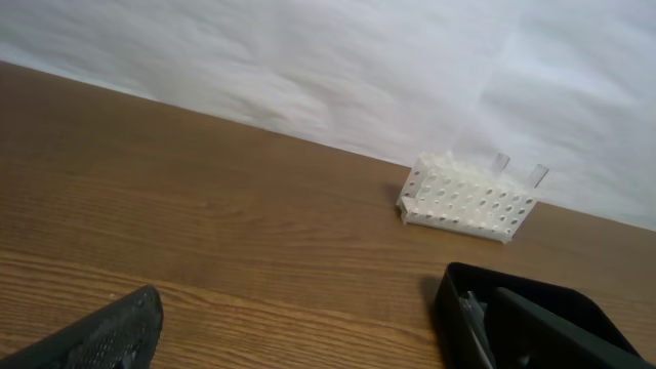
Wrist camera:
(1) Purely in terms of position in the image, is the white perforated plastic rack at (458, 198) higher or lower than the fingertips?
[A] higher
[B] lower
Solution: A
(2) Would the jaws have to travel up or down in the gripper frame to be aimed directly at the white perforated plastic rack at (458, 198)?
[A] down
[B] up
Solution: A
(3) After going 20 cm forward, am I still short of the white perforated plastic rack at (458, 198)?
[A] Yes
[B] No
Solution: A
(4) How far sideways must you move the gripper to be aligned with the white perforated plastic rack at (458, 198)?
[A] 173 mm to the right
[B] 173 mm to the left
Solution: A
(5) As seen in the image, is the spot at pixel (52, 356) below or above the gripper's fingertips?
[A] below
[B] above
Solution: A
